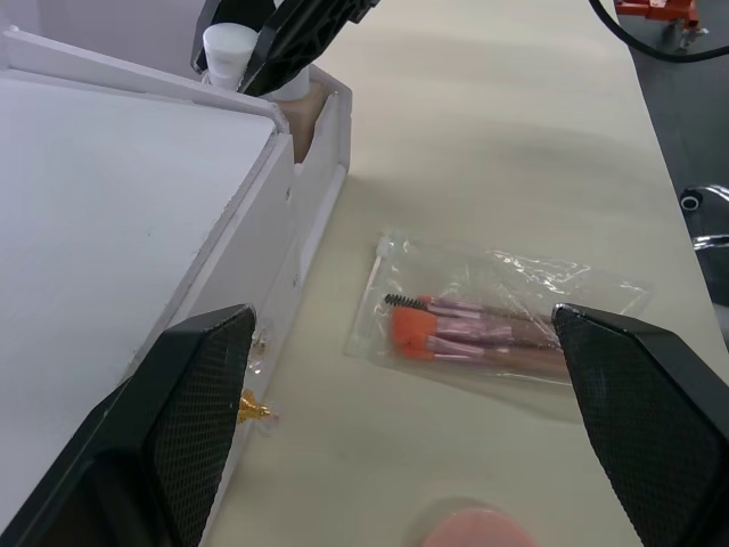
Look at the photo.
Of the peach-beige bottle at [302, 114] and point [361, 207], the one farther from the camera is point [361, 207].
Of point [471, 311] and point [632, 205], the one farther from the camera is point [632, 205].
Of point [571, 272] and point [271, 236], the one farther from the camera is point [571, 272].
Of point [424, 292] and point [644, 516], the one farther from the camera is point [424, 292].
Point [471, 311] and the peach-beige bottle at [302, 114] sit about 14.6 cm from each other.
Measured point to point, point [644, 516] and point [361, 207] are 25.4 cm apart.
